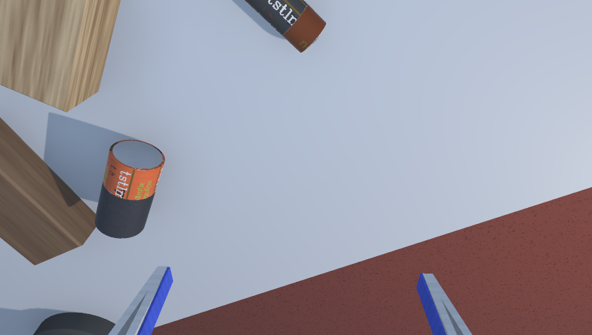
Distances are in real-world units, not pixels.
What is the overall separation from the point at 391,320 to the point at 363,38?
1317 millimetres

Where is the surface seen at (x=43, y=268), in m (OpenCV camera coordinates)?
(-0.216, 0.086, 0.293)

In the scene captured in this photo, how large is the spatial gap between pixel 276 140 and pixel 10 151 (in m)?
0.170

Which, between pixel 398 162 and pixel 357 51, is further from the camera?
pixel 398 162

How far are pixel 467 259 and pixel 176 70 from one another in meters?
1.186

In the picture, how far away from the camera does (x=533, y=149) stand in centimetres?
24.1

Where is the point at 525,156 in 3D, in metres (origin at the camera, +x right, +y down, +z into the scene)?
(0.163, -0.008, 0.244)

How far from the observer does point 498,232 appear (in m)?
1.078

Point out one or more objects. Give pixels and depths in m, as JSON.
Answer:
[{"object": "battery", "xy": [128, 188], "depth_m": 0.213}, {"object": "block", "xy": [55, 48], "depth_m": 0.166}]

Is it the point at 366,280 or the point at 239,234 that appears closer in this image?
the point at 239,234

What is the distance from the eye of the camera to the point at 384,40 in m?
0.202

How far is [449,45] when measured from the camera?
0.204 m

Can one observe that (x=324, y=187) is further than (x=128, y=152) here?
Yes

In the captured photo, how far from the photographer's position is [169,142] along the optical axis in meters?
0.234

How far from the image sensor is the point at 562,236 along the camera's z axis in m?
1.091

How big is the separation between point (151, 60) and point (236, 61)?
0.051 metres

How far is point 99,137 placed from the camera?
0.231 metres

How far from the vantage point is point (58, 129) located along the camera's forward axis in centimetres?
22.8
